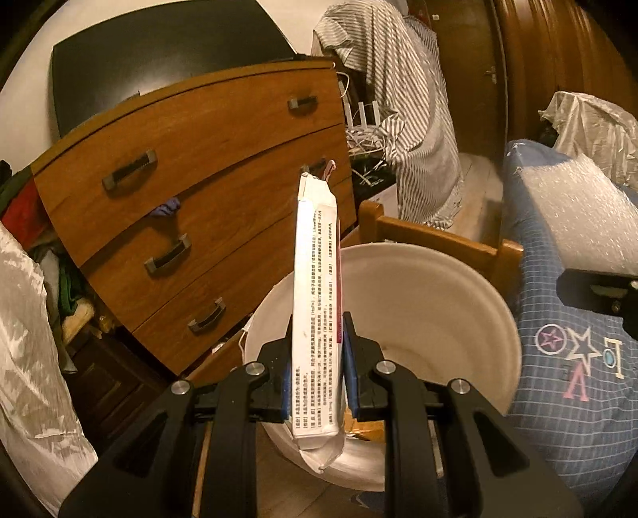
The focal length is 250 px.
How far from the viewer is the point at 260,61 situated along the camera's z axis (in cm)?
59.6

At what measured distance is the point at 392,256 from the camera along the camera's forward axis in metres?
0.280

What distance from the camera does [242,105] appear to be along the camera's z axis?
0.412 meters

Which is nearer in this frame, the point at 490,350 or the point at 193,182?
the point at 490,350

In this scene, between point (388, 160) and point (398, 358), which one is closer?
point (398, 358)

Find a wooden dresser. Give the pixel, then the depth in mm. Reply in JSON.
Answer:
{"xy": [199, 199], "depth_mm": 425}

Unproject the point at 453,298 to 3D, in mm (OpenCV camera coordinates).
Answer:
(146, 39, 241)

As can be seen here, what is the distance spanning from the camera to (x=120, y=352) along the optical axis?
0.399 meters

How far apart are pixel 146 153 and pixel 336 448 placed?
45.0cm

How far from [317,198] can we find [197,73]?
699mm

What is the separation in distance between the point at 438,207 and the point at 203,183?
1.156 meters

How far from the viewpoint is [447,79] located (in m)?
1.643

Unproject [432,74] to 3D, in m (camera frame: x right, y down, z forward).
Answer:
(0.713, -1.228, 1.104)

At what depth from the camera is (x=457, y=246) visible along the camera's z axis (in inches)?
11.37

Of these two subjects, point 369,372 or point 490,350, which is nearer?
point 369,372

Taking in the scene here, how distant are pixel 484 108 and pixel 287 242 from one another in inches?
95.53

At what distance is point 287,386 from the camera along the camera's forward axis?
7.5 centimetres

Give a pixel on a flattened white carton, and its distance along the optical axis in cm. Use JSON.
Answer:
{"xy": [316, 311], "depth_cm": 9.0}

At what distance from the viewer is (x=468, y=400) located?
5.6cm

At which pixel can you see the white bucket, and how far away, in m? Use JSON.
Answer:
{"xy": [431, 311], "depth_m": 0.276}
